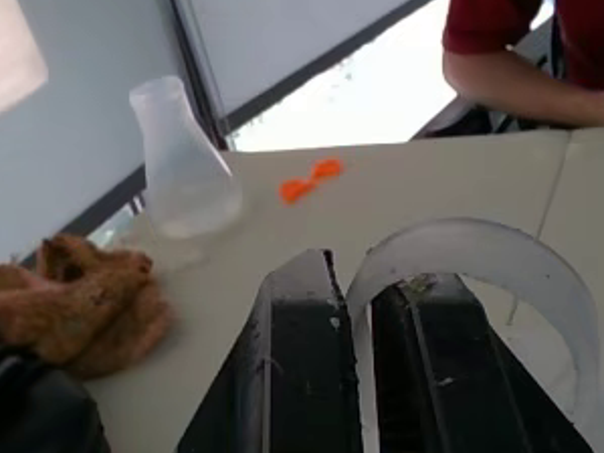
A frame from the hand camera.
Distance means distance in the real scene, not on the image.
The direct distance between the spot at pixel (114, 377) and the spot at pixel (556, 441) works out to 51 centimetres.
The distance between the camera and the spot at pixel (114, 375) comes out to 55 centimetres.
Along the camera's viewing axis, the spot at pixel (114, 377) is 54 centimetres out.
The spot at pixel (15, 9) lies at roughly 89 centimetres from the camera.
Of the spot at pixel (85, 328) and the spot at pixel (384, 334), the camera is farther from the spot at pixel (85, 328).
